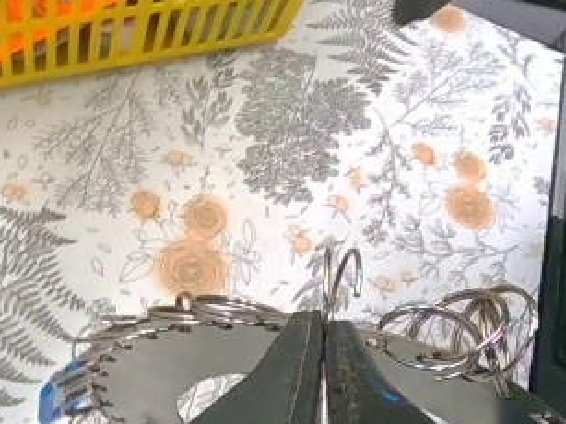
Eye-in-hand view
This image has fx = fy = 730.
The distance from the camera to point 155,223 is 0.474m.
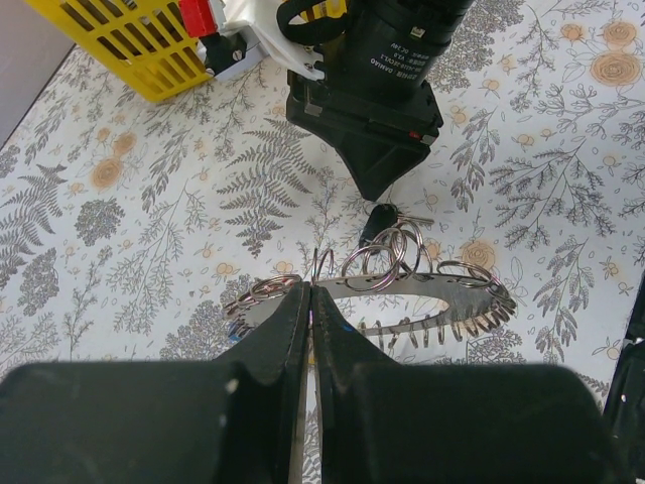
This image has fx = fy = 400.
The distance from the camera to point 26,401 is 0.031m.
